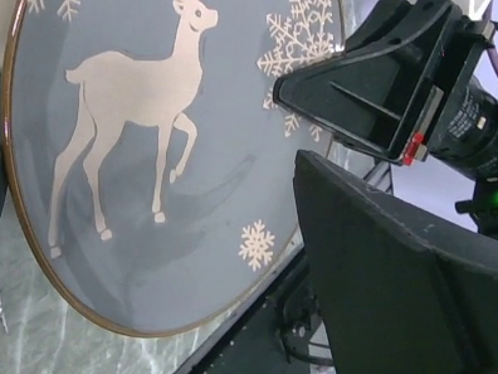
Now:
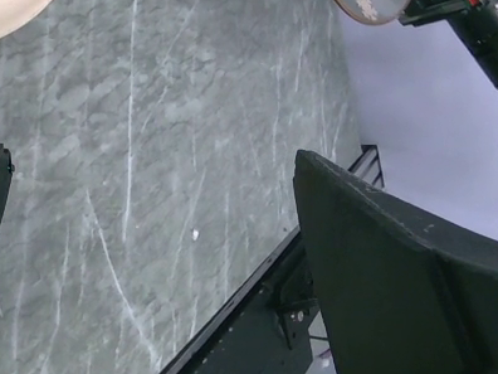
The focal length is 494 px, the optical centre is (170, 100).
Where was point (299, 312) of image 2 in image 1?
[301, 327]
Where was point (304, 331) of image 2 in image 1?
[305, 346]
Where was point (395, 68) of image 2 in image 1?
hidden
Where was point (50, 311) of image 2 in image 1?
[56, 327]
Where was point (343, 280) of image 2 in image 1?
on the gripper
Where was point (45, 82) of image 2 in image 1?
hidden
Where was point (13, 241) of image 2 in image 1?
[22, 256]
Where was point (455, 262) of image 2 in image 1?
on the gripper
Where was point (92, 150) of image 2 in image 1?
hidden
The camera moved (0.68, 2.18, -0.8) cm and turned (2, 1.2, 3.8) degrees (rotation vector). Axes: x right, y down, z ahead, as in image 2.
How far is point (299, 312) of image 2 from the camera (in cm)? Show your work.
Same point in image 1: (301, 327)
Lens distortion: small
Corrected for the turn = (301, 327) rotated by (-2, -1.2, -3.8) degrees = (308, 338)
Shift in y = 338 − 312 = 26 px
Pixels from centre = 338 − 100 = 238 px
Depth = (focal length × move down − pixels from centre × move ahead) / shift = (494 × 2.18 − 238 × (-0.8)) / 26 = (1076.92 − (-190.4)) / 26 = 1267.32 / 26 = 48.7 cm
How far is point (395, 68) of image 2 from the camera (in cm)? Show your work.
Same point in image 1: hidden, so can't triangulate
Depth by eye ≈ 72.9 cm
